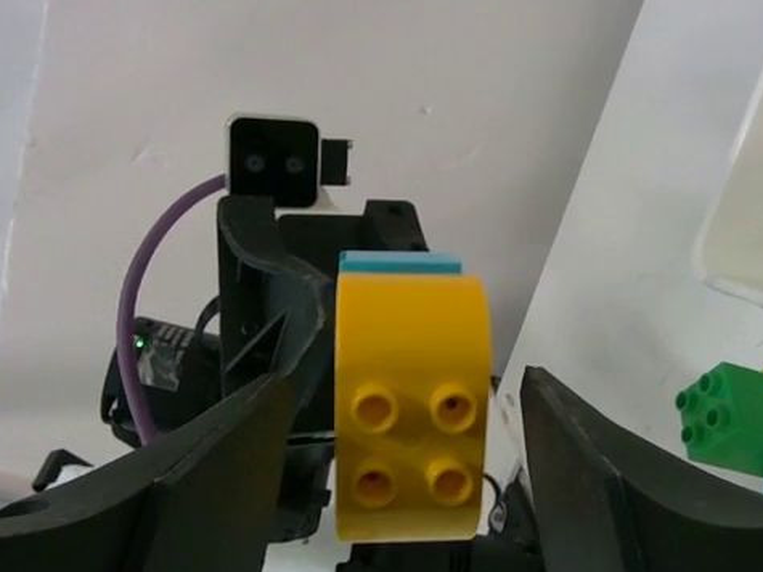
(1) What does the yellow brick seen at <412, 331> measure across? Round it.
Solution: Around 3 cm.
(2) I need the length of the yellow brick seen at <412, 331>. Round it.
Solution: Around 6 cm.
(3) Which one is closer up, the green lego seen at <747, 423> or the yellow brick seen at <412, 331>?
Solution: The yellow brick.
